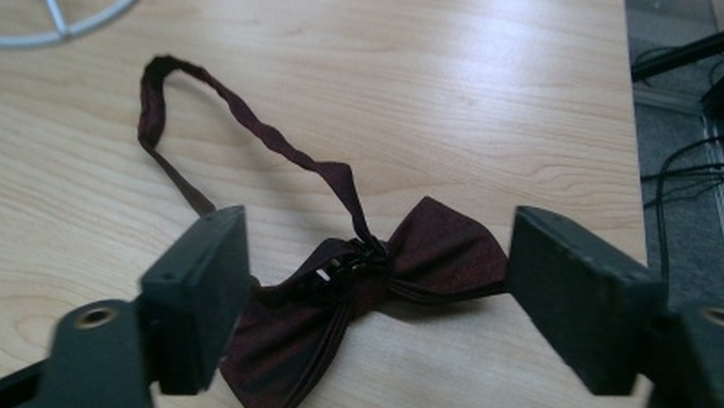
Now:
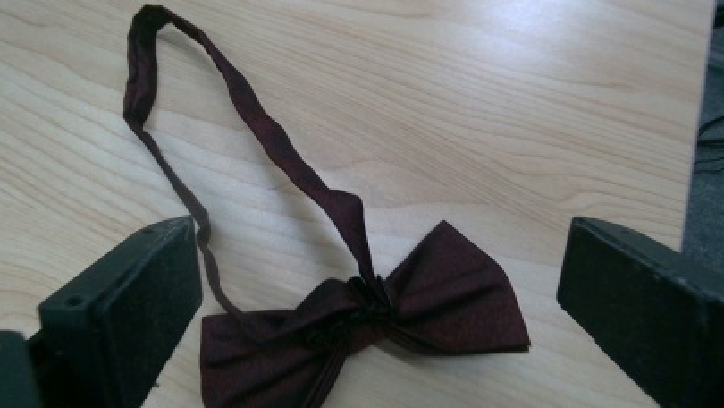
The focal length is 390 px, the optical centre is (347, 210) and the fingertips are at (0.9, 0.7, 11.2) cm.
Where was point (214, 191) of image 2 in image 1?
[219, 195]
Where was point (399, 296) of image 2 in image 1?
[395, 256]
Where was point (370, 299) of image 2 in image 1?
[368, 249]
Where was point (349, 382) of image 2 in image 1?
[356, 345]
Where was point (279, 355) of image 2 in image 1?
[289, 316]
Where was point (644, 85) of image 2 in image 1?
[582, 82]
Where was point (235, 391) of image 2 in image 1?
[249, 350]
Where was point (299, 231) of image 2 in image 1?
[297, 221]
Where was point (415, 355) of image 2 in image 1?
[416, 312]
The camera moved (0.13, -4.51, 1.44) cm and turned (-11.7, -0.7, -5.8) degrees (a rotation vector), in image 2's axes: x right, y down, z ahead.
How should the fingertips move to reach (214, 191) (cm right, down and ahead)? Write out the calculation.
In image 1: (219, 195)
Lens distortion: small
With the camera's turn undone = (219, 195) rotated by (11.7, 0.7, 5.8) degrees = (227, 101)
Disparity in y = 101 - 191 = -90 px
Pixels from centre = 101 - 210 = -109 px
Depth = (focal length * move down - pixels from centre * move ahead) / disparity = (390 * (-4.51) - (-109) * 1.44) / (-90) = (-1758.9 - (-156.96)) / (-90) = -1601.94 / (-90) = 17.8 cm
Right of the camera = (x - centre x) * depth / focal length = (214 - 347) * 17.8 / 390 = -6.1 cm
Down from the camera = (y - centre y) * depth / focal length = (191 - 210) * 17.8 / 390 = -0.9 cm
From the fingertips = (right, down, depth) - fingertips = (-6.1, -0.9, 17.8) - (0.9, 0.7, 11.2) = (-7.0, -1.6, 6.6) cm
Would closing now pinch that exact spot? no
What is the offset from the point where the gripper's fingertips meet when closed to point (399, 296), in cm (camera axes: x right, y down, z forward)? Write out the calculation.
In image 1: (395, 256)
Lens distortion: small
With the camera's turn undone = (395, 256) rotated by (11.7, 0.7, 5.8) degrees = (399, 181)
Disparity in y = 181 - 296 = -115 px
Pixels from centre = 181 - 210 = -29 px
Depth = (focal length * move down - pixels from centre * move ahead) / disparity = (390 * (-4.51) - (-29) * 1.44) / (-115) = (-1758.9 - (-41.76)) / (-115) = -1717.14 / (-115) = 14.9 cm
Right of the camera = (x - centre x) * depth / focal length = (399 - 347) * 14.9 / 390 = 2.0 cm
Down from the camera = (y - centre y) * depth / focal length = (296 - 210) * 14.9 / 390 = 3.3 cm
From the fingertips = (right, down, depth) - fingertips = (2.0, 3.3, 14.9) - (0.9, 0.7, 11.2) = (1.1, 2.6, 3.7) cm
Would closing now pinch that exact spot? no
